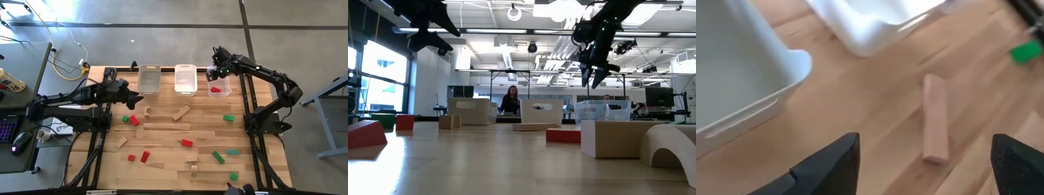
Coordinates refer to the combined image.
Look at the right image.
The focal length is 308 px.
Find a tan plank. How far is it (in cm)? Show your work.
Position in the image: (935, 116)
Opposite edges: (923, 118), (948, 118)
Apparent size = 948 − 923 = 25 px
Physical size ≈ 3.3 cm
Distance = focal length × physical size ÷ apparent size = 308 × 3.3 ÷ 25 = 40.7 cm
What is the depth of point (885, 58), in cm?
41.6
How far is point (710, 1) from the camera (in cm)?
32.0
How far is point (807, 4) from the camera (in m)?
0.390
